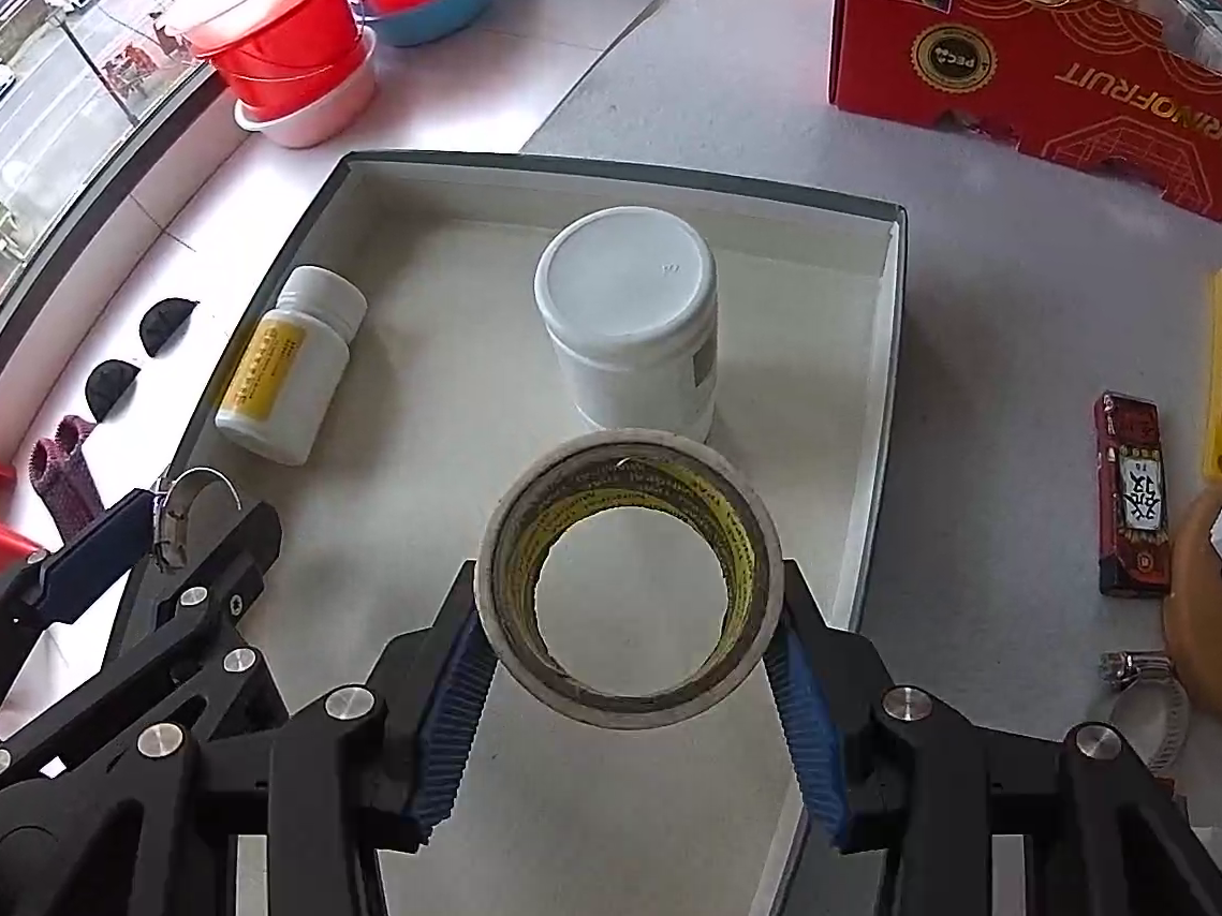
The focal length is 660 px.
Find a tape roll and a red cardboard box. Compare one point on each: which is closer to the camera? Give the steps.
Tape roll: at (650, 470), depth ~ 11.0 cm
Red cardboard box: at (1079, 83), depth ~ 19.1 cm
Comparison: 11.0 < 19.1
Closer to the camera: tape roll
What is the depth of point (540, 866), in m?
0.147
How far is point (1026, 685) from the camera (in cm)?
15.3
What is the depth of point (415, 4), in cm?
112.7
